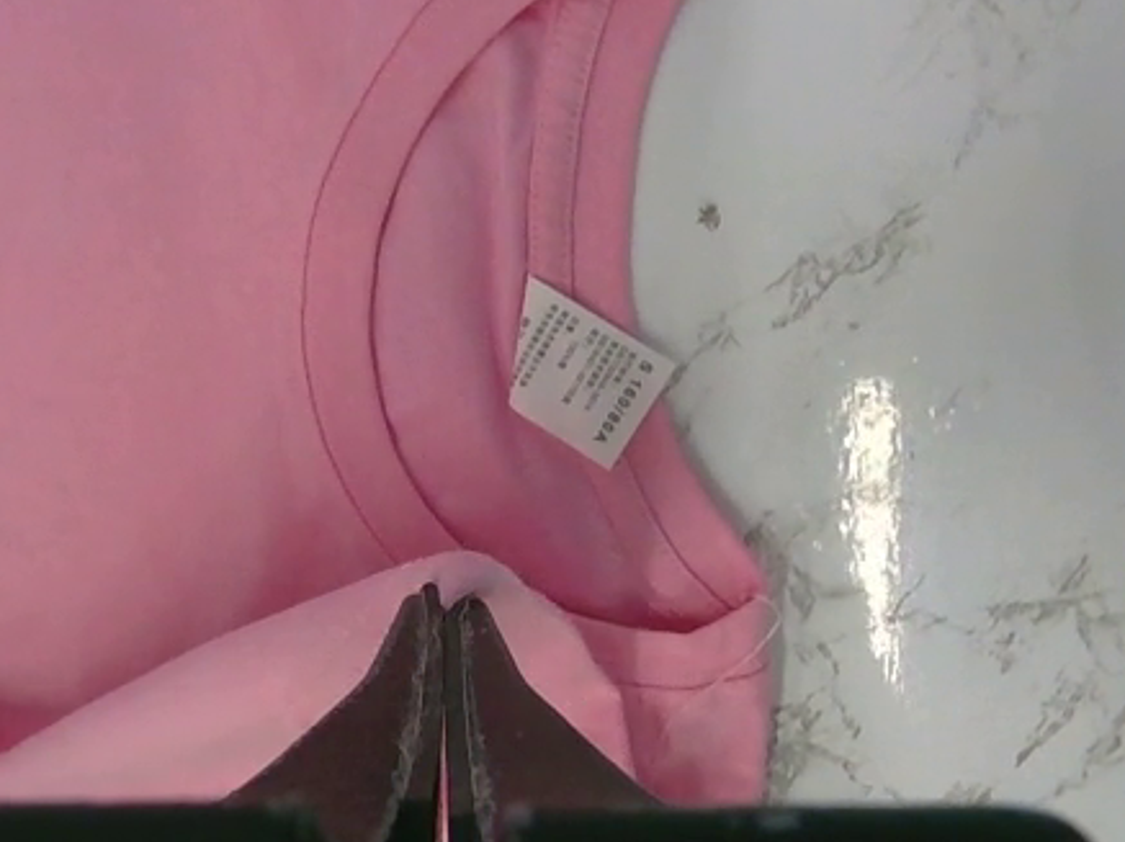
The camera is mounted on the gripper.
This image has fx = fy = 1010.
With the gripper at the image centre, which of its sides is more likely to bump the pink t-shirt @ (99, 209), right or left?
Options: right | left
Answer: left
If this photo were cut into a left photo and a right photo, which one, left or right, would the pink t-shirt @ (99, 209) mostly be missing from?
Options: right | left
Answer: right
